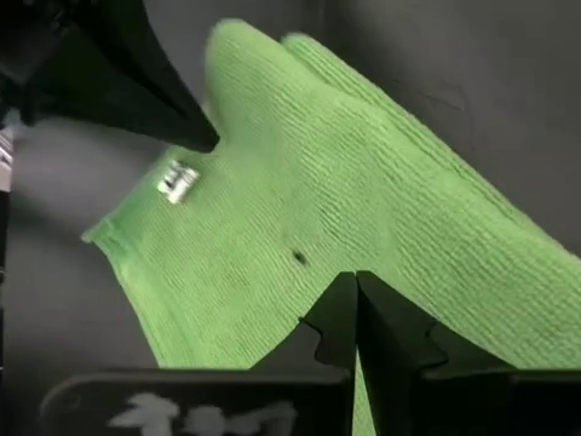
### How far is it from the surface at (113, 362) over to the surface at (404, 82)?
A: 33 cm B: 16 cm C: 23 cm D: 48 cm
C

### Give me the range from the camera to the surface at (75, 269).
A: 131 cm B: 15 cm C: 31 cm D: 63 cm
C

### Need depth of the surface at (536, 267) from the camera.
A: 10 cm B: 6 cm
A

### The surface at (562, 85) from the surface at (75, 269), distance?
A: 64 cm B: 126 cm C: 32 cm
C

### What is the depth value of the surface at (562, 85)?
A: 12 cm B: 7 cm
A

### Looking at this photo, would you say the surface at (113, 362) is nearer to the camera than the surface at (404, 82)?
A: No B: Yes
A

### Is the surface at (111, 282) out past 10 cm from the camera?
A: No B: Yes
B

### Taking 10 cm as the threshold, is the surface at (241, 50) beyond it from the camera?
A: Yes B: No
A

